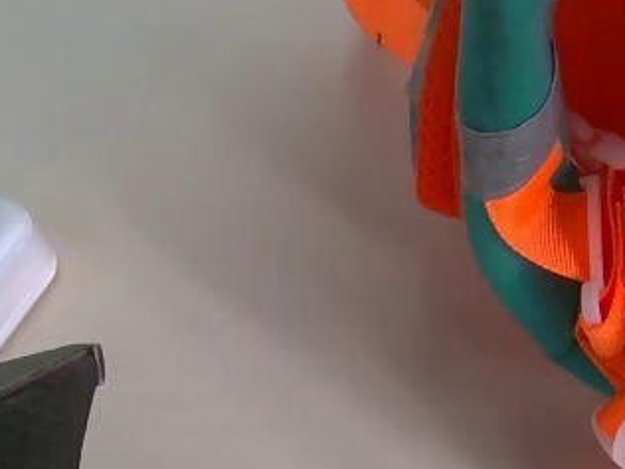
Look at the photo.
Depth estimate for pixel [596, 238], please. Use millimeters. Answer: 153 millimeters
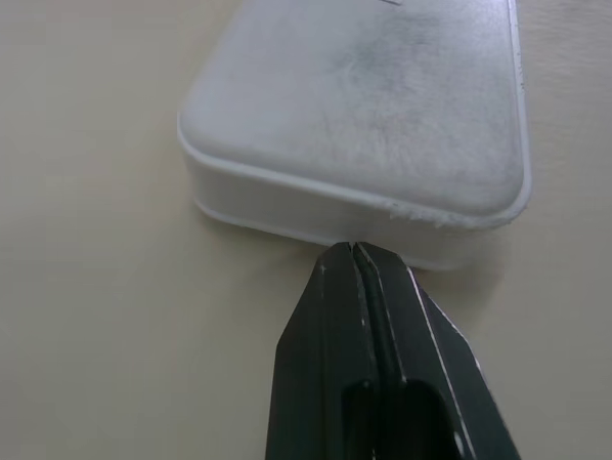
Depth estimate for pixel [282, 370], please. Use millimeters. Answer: 61 millimeters
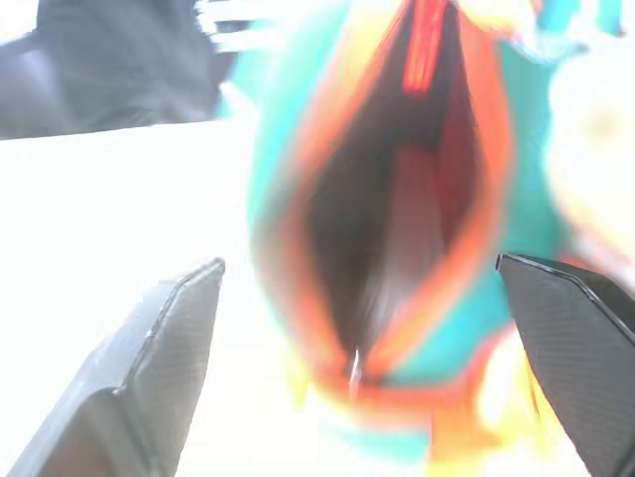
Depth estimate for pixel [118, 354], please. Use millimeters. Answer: 61 millimeters
